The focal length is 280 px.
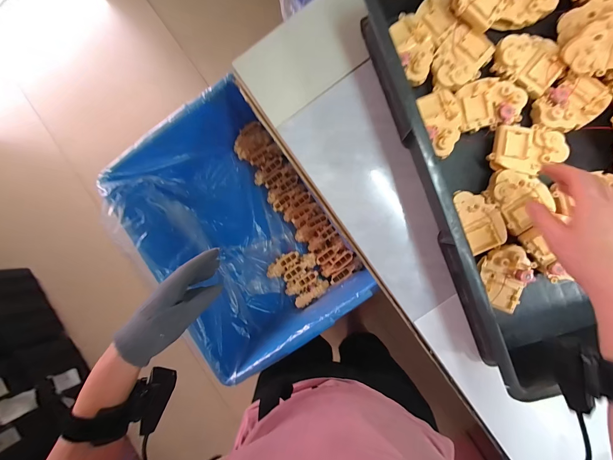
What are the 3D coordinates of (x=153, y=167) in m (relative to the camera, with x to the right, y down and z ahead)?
(-0.353, -0.144, 0.635)

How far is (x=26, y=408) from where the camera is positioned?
1006 mm

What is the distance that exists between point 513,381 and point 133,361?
1.523 ft

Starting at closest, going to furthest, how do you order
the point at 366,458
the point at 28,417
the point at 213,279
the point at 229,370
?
the point at 366,458 → the point at 229,370 → the point at 213,279 → the point at 28,417

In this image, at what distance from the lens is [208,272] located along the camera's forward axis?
39.6 cm

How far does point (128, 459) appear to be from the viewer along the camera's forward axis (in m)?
0.36

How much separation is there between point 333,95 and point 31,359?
57.74 inches

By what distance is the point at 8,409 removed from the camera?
0.96 metres

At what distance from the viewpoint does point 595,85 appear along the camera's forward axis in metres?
0.40

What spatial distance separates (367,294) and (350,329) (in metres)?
0.57

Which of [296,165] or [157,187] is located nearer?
[296,165]

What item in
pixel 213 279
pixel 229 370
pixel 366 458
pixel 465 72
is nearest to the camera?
pixel 366 458

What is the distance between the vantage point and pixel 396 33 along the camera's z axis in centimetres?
41.8

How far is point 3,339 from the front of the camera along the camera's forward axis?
3.483ft

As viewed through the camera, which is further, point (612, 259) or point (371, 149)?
point (371, 149)

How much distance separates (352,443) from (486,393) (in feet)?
1.23

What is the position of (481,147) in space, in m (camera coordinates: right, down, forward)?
(0.276, -0.131, 0.434)

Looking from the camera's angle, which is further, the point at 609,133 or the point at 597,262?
the point at 609,133

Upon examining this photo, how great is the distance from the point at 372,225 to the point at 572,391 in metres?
0.30

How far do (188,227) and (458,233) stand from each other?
57.7 centimetres

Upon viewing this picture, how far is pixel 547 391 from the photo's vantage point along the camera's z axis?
33.8cm

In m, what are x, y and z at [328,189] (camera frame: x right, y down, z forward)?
(0.037, -0.069, 0.467)

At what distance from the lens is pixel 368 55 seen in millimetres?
453
